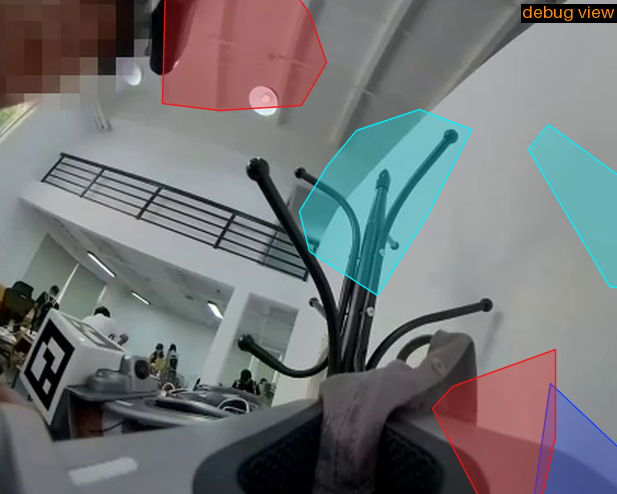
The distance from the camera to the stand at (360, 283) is 0.3 m.
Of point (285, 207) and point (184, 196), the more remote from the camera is point (184, 196).
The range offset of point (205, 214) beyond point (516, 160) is 3.5 m.
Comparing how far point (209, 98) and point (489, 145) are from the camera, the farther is point (209, 98).
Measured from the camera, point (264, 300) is 3.4 m away.
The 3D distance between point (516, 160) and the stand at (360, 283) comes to 0.4 m.
